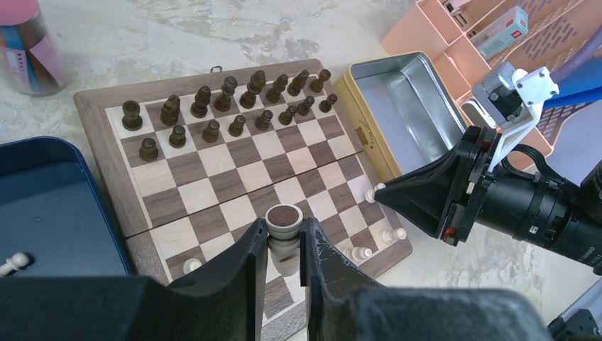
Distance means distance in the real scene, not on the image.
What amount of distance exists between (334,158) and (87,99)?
0.259 meters

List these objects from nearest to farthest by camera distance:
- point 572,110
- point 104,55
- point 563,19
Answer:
point 104,55 < point 572,110 < point 563,19

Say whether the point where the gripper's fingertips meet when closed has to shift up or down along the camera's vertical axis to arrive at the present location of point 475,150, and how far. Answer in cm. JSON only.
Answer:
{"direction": "up", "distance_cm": 4.4}

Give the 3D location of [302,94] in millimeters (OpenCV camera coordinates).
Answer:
(-4, -101, 388)

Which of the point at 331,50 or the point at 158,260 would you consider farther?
the point at 331,50

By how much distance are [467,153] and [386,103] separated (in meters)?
0.259

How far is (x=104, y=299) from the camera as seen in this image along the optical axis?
0.032 m

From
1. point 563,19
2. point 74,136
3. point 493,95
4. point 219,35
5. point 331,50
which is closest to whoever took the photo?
point 493,95

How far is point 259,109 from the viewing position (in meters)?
0.353

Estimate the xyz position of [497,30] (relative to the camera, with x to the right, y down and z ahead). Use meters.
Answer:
(0.363, -0.270, 0.571)

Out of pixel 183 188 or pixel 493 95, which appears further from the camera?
pixel 183 188

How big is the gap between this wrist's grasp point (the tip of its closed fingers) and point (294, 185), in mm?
193

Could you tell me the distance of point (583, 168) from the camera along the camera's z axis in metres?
0.652

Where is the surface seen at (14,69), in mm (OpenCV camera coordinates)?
(-235, -84, 245)

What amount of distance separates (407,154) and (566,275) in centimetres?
40.1

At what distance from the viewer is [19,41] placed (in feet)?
0.736

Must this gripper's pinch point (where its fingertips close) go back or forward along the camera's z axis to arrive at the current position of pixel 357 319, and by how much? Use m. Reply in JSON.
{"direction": "back", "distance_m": 0.117}

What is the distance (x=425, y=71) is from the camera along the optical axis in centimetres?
49.3

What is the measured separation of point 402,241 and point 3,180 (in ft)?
1.315

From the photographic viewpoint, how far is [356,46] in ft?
1.651

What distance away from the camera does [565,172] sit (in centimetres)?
67.7

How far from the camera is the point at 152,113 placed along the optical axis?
11.69 inches

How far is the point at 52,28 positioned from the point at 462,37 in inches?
21.74

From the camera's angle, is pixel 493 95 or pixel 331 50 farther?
pixel 331 50

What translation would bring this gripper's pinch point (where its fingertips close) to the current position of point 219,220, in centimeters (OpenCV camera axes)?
(-7.5, 2.0, 14.4)

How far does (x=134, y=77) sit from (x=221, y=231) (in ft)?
0.639

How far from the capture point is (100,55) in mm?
318
